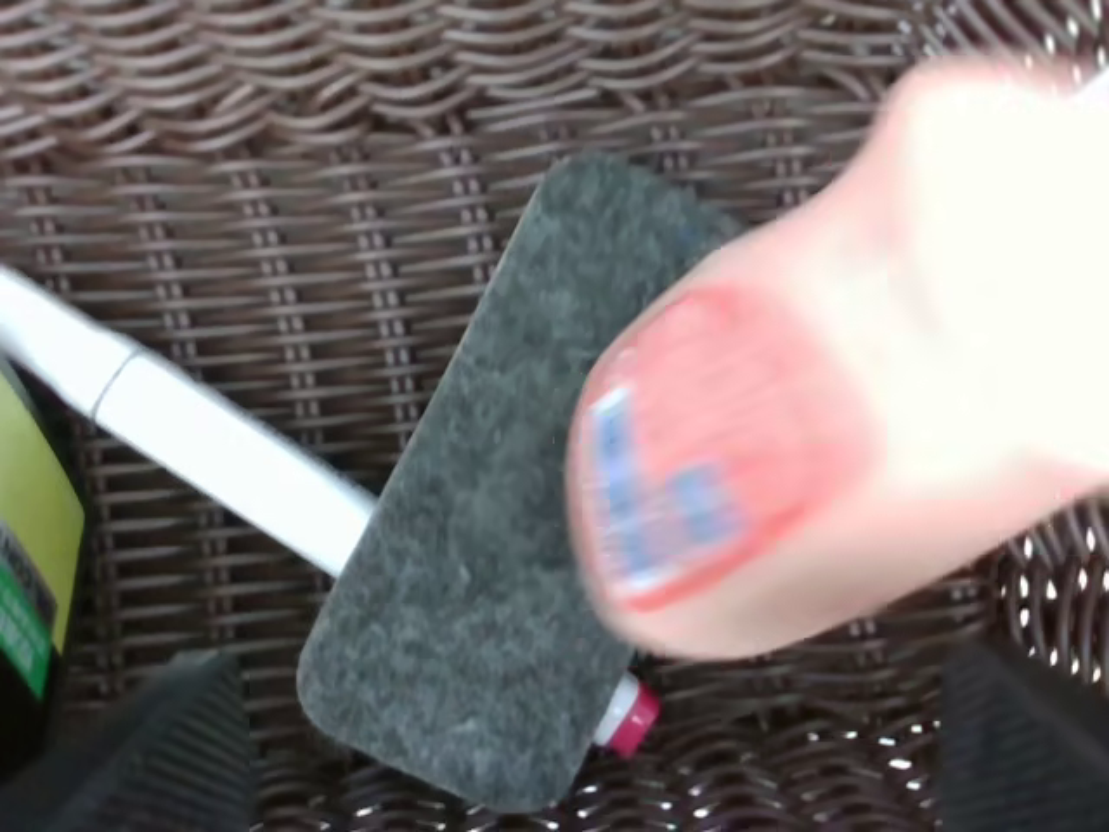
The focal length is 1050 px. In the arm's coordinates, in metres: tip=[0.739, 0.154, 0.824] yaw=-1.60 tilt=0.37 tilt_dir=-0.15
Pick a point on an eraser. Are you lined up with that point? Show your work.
Eraser: at (505, 503)
Going straight down, the gripper lands at: (568, 590)
Offset right in the picture ≈ -0.010 m
Offset up in the picture ≈ 0.015 m
Picture right, in the arm's axes = (cos(yaw), sin(yaw)) = (cos(-1.60), sin(-1.60)) = (-0.029, -1.000)
Picture up, in the arm's axes = (-sin(yaw), cos(yaw)) = (1.000, -0.029)
Move = offset right * picture right + offset up * picture up = -0.010 * (-0.029, -1.000) + 0.015 * (1.000, -0.029) = (0.015, 0.010) m
New position = tip + move = (0.739, 0.154) + (0.015, 0.010) = (0.754, 0.164) m
Length of the move = sqrt(0.015^2 + 0.010^2) = 0.018 m
Lined up (within 0.02 m)? 0.018 < 0.02, so yes
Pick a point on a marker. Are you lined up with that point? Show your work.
Marker: at (210, 435)
Going straight down, the gripper lands at: (568, 590)
Offset right in the picture ≈ -0.064 m
Offset up in the picture ≈ 0.026 m
Picture right, in the arm's axes = (cos(yaw), sin(yaw)) = (cos(-1.60), sin(-1.60)) = (-0.029, -1.000)
Picture up, in the arm's axes = (-sin(yaw), cos(yaw)) = (1.000, -0.029)
Move = offset right * picture right + offset up * picture up = -0.064 * (-0.029, -1.000) + 0.026 * (1.000, -0.029) = (0.028, 0.063) m
New position = tip + move = (0.739, 0.154) + (0.028, 0.063) = (0.767, 0.217) m
Length of the move = sqrt(0.028^2 + 0.063^2) = 0.069 m
Lined up (within 0.02 m)? 0.069 >= 0.02, so no
